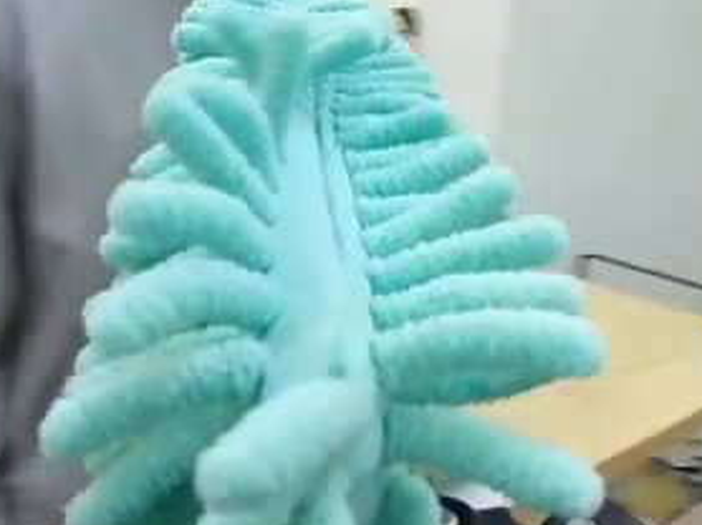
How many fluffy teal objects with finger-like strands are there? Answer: Just one
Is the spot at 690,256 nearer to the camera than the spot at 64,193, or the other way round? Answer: The spot at 64,193.
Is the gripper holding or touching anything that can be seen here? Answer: No gripper fingers are plainly visible, so it can't be seen holding or touching anything.
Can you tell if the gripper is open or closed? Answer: No, the gripper's jaws can't be made out in this photo, so I can't tell.
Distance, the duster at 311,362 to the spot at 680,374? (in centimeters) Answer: 43.9 cm.
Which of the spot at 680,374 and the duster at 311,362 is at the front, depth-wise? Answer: The duster.
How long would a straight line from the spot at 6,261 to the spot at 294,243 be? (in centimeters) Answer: 64.3 cm.
